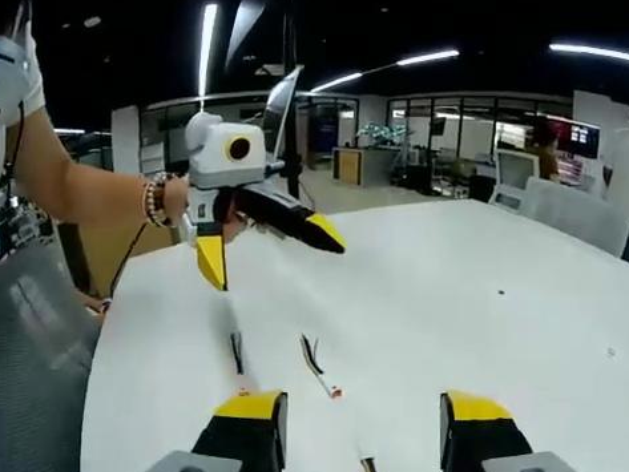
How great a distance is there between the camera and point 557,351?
0.736ft

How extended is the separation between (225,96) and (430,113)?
14.755 ft

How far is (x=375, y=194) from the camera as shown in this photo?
181.15 inches

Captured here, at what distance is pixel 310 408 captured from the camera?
0.21 meters

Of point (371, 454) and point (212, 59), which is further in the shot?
point (212, 59)

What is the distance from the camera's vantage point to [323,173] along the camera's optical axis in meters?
5.93

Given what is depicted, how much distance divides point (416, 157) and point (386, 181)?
783 millimetres

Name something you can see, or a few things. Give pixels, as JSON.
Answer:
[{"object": "white-tipped cable", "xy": [315, 368]}, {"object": "grey mesh chair", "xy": [1, 388]}, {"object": "dark cable", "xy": [237, 351]}]

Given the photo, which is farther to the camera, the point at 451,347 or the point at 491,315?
the point at 491,315

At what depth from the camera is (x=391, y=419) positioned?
0.633 ft

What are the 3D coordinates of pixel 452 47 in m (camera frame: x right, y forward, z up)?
(2.014, 3.384, 3.155)

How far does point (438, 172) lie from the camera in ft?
15.82

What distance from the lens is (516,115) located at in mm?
3849

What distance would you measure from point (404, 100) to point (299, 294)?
20.245 ft

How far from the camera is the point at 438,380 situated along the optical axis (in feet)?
0.74

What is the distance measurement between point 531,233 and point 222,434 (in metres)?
0.87

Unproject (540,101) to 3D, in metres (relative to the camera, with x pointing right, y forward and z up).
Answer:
(3.897, 3.466, 2.679)

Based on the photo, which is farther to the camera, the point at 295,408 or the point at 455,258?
the point at 455,258
